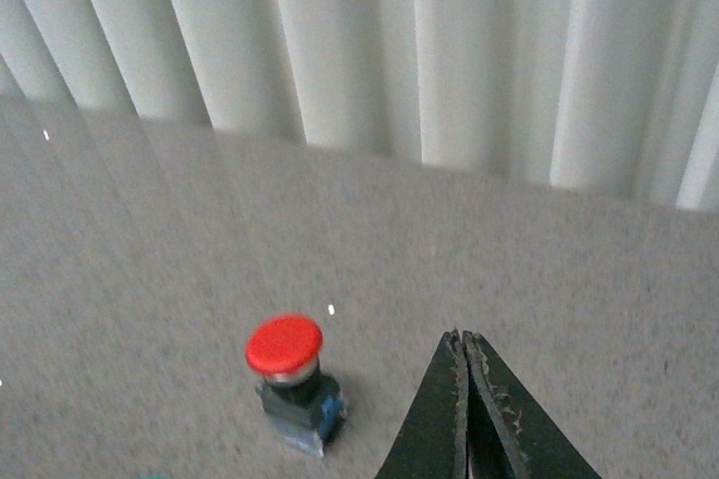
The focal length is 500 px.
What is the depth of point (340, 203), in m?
0.504
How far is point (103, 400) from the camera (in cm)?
32.5
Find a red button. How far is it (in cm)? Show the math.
Location: (286, 342)
Edge pixels: (249, 362), (318, 327)
Size in pixels = √((318 - 249)² + (362 - 327)²) = 77 px
True size ≈ 3.7 cm
Depth = focal length × true size / size in pixels = 500 × 3.7 / 77 = 24.0 cm
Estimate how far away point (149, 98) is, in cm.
69.5
